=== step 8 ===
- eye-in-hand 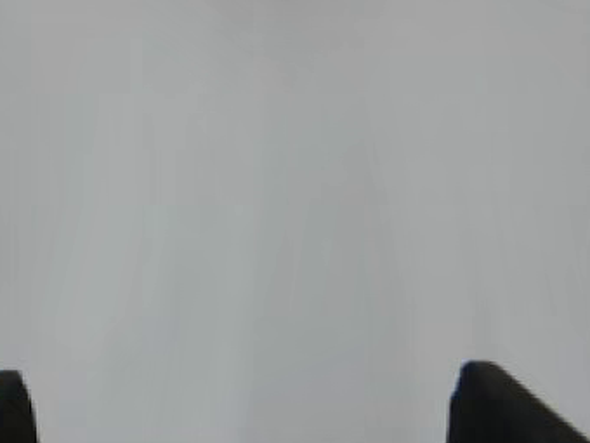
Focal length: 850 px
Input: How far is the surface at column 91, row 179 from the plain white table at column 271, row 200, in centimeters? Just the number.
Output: 7.8
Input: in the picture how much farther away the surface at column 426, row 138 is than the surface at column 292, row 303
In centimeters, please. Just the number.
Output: 5.8
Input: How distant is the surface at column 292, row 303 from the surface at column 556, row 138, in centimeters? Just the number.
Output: 15.1
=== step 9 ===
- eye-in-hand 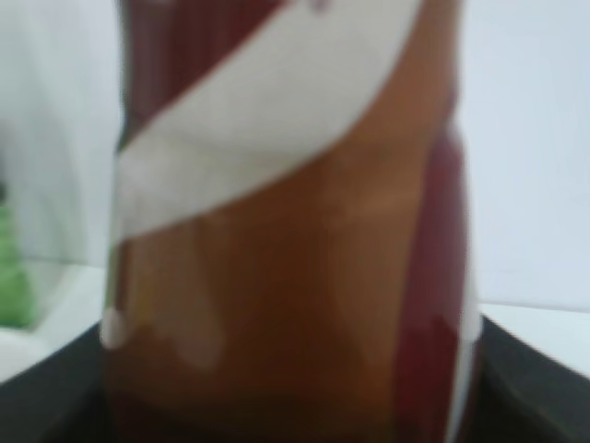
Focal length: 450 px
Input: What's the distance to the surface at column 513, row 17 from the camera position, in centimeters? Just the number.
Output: 25.6
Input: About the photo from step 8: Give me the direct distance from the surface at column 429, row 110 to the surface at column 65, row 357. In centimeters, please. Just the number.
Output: 20.0
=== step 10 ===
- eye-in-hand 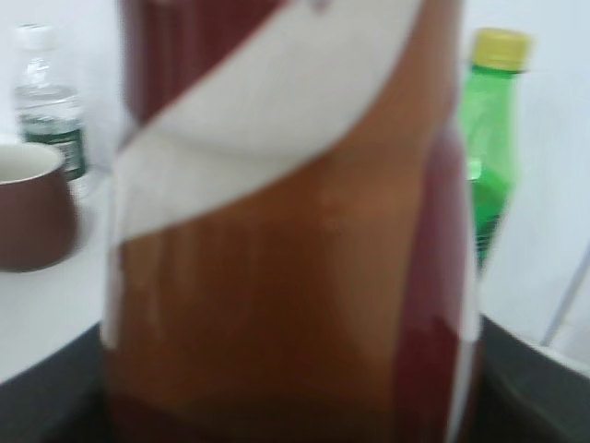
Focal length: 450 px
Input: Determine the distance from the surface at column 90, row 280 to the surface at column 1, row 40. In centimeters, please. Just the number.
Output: 36.0
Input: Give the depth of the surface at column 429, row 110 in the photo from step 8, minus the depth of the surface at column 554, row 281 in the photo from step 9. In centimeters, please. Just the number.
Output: 6.3
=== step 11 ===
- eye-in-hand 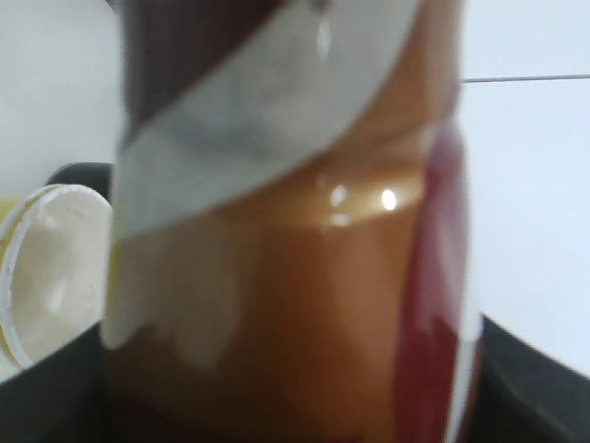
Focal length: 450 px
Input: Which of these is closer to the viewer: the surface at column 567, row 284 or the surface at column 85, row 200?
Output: surface at column 85, row 200
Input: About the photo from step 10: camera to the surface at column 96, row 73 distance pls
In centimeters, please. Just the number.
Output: 48.1
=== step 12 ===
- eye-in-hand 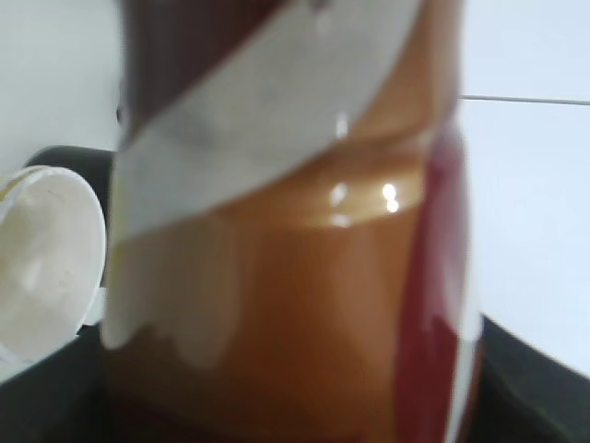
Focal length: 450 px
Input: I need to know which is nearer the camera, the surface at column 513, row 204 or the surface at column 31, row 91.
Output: surface at column 31, row 91
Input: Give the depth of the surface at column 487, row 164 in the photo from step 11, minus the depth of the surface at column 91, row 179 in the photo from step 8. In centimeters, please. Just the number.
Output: 8.9
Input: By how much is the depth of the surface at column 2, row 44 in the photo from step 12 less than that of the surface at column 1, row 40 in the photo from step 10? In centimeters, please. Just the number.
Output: 29.3
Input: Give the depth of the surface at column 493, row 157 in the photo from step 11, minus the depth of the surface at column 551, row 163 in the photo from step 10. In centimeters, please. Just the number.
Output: 12.6
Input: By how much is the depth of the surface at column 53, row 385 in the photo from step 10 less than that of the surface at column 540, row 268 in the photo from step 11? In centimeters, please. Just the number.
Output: 36.5
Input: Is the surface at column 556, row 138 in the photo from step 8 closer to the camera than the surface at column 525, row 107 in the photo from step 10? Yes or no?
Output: No.
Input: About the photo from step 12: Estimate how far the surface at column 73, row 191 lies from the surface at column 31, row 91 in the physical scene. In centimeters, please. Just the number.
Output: 12.0
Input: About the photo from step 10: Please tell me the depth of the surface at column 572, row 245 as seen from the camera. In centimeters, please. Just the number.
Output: 34.4
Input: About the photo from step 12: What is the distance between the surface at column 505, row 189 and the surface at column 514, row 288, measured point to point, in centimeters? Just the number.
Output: 9.8
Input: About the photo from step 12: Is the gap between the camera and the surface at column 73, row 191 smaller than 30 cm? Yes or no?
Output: Yes.
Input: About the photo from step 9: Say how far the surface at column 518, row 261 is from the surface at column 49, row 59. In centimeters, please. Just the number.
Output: 35.3
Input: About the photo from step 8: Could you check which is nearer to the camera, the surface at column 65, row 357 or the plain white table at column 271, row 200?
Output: surface at column 65, row 357
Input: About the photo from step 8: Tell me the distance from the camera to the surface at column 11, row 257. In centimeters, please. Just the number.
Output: 33.6
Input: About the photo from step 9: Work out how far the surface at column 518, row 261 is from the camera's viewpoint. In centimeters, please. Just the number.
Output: 33.6
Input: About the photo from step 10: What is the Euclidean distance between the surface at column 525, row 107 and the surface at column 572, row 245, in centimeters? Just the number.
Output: 11.3
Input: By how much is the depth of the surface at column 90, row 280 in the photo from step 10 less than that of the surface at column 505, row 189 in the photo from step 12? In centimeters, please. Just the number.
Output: 12.5
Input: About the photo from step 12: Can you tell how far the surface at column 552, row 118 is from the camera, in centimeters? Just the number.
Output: 46.8
